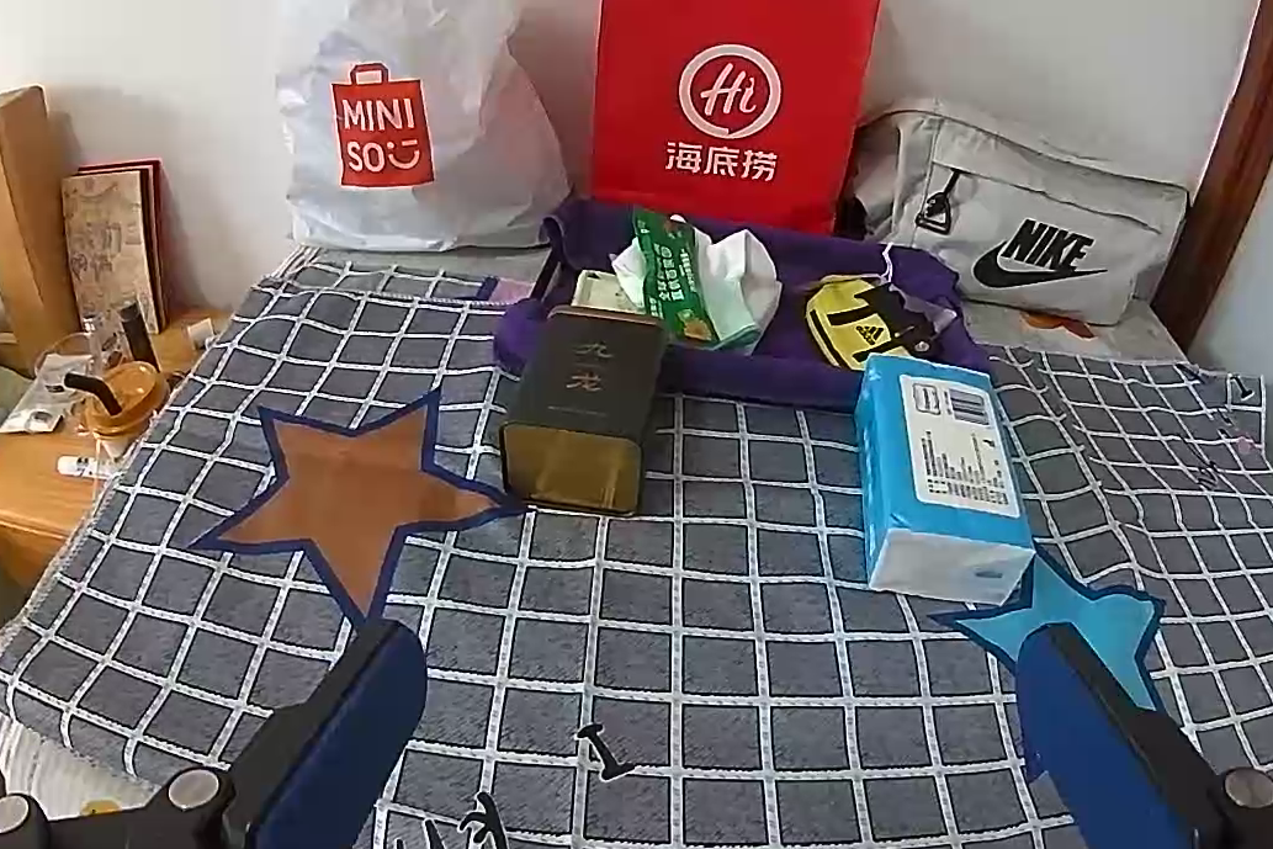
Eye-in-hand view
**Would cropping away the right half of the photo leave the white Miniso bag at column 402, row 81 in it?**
yes

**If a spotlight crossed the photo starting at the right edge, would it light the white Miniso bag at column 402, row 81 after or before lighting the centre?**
after

